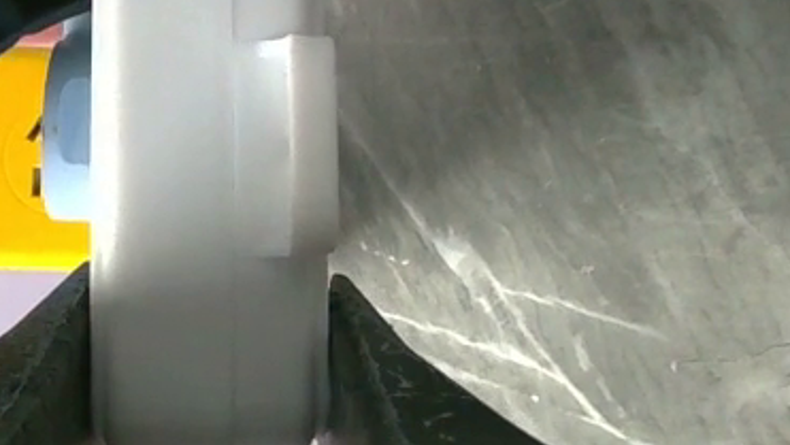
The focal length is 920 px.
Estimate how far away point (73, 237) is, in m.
0.237
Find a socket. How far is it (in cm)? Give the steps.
Position in the image: (205, 92)
Opposite edges: (93, 166), (338, 160)
Apparent span = √((338 − 93)² + (166 − 160)²) = 245 px
True span ≈ 3.1 cm
Depth = focal length × true span ÷ apparent span = 920 × 3.1 ÷ 245 = 11.6 cm
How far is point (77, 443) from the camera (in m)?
0.103
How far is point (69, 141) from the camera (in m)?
0.173
